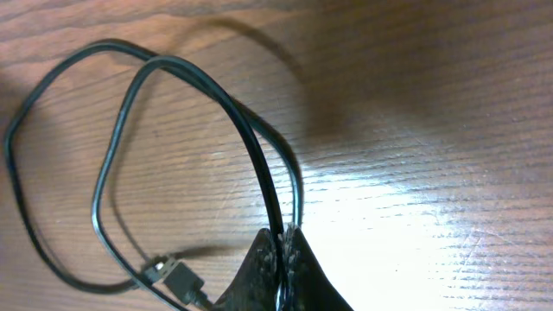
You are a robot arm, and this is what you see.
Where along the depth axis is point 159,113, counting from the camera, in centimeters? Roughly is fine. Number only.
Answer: 15
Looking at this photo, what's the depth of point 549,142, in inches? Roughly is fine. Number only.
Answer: 4
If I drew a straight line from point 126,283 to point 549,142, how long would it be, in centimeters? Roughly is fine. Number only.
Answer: 24
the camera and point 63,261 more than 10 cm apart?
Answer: Yes
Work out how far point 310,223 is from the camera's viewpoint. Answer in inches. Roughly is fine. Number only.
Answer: 5
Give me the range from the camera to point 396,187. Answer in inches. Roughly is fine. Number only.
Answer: 5
